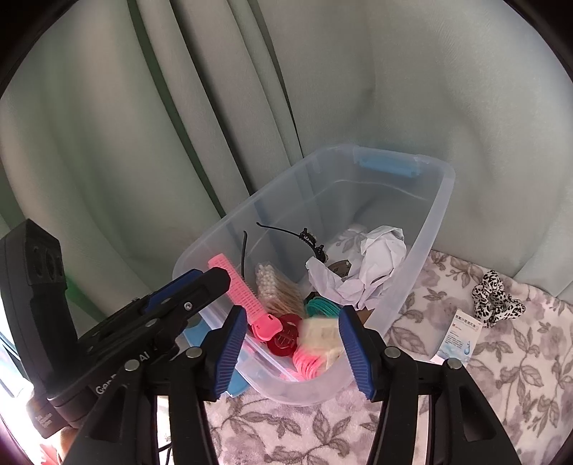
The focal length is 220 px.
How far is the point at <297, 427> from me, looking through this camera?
Looks like 20.0 cm.
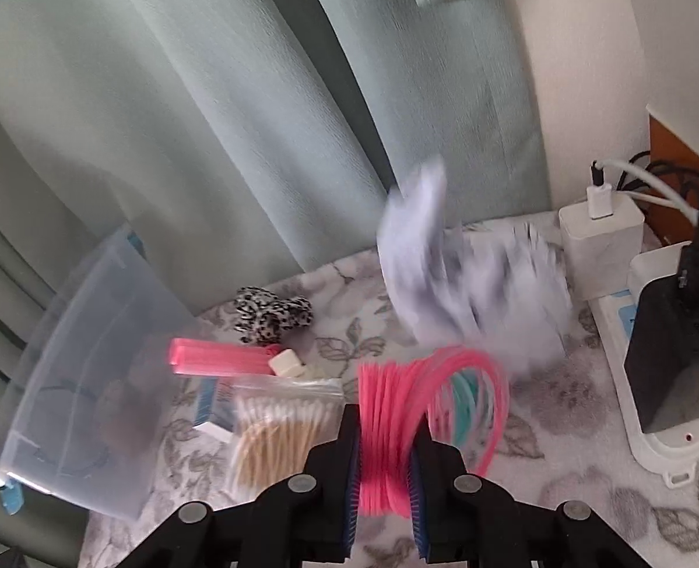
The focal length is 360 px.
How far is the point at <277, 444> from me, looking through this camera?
Looks like 20.7 cm.
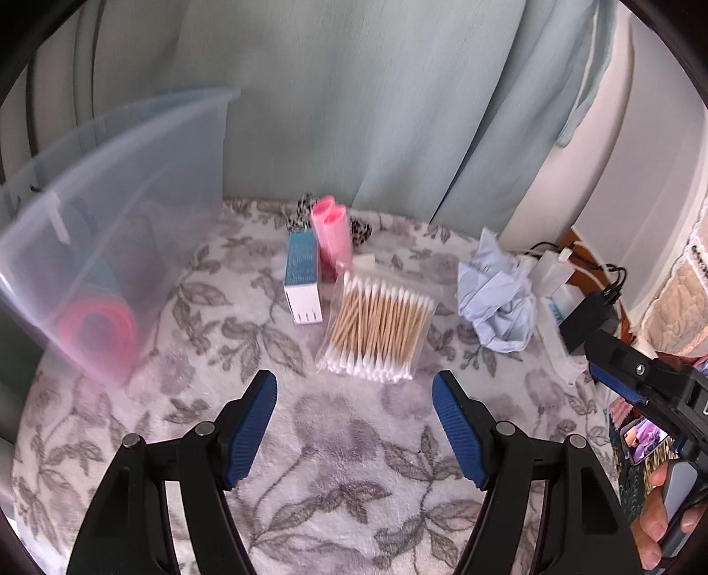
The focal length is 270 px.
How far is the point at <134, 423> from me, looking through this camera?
Looks like 14.1 cm.
